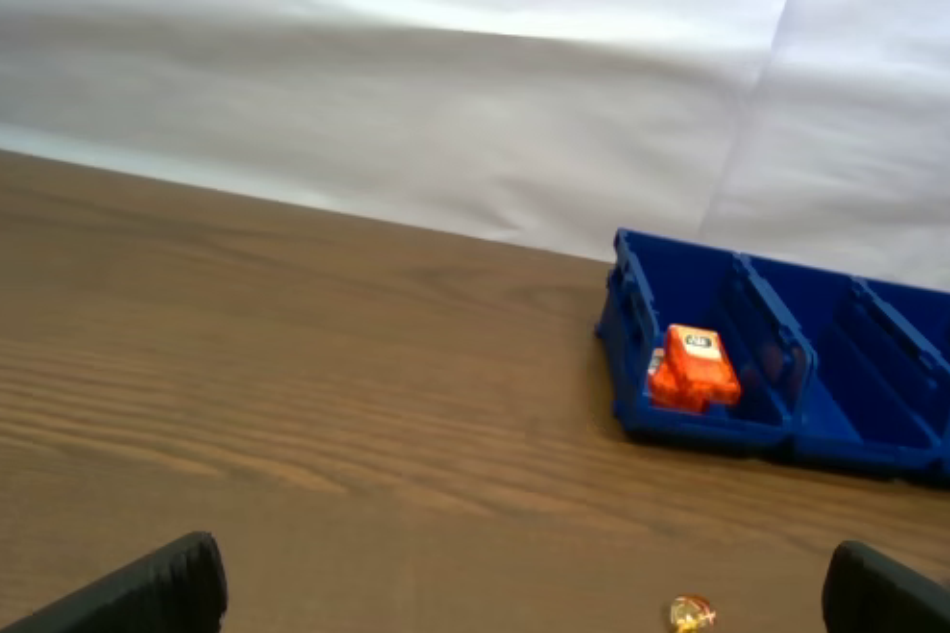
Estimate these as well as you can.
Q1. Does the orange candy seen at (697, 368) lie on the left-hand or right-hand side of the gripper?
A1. Right

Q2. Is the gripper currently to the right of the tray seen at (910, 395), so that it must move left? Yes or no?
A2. No

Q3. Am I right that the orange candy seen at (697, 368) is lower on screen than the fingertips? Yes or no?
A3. No

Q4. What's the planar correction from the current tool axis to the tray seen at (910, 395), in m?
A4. Right 0.249 m and down 0.140 m

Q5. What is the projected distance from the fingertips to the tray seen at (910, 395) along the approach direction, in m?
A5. 0.303 m

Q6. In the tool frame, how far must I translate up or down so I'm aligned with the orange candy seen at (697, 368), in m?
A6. Down 0.119 m

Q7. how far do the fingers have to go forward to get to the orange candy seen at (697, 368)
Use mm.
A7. 293 mm

